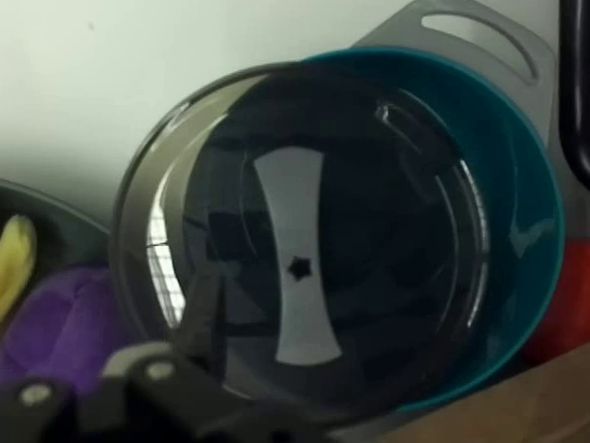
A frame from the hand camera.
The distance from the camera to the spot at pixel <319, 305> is 19.7 cm.
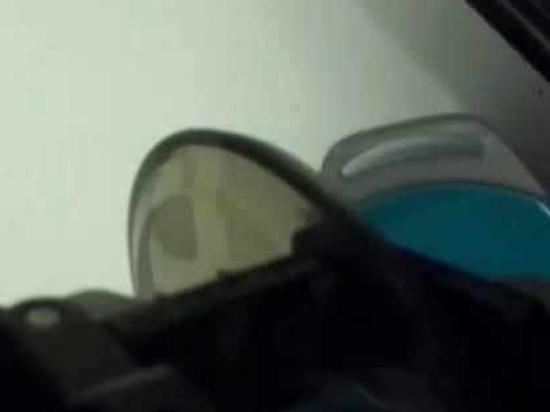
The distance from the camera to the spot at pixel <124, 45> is 35.7 cm.
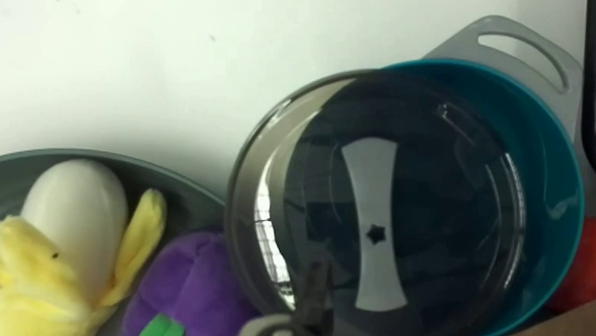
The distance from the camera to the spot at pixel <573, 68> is 19.0 cm.
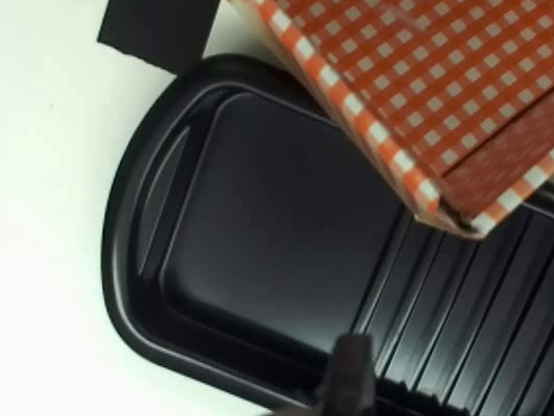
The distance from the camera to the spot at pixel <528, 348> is 35.7 cm.
